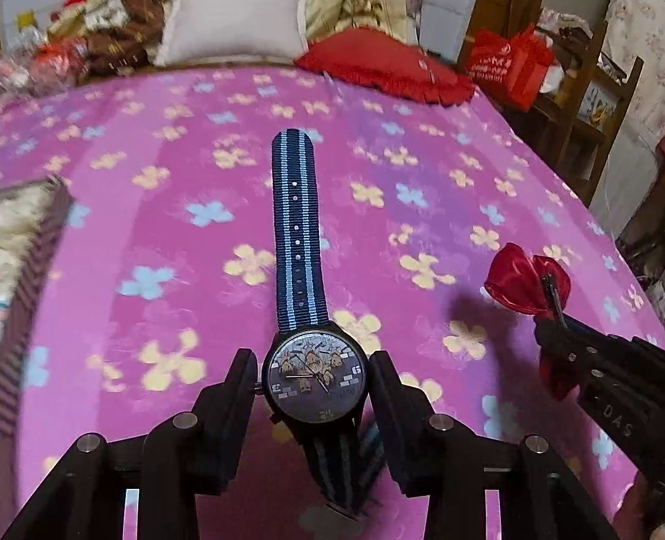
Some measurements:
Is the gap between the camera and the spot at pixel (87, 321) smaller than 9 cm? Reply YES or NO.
NO.

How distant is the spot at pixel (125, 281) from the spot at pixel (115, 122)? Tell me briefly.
Best guess: 32.6 cm.

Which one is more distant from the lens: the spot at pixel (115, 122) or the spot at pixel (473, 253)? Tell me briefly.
The more distant is the spot at pixel (115, 122).

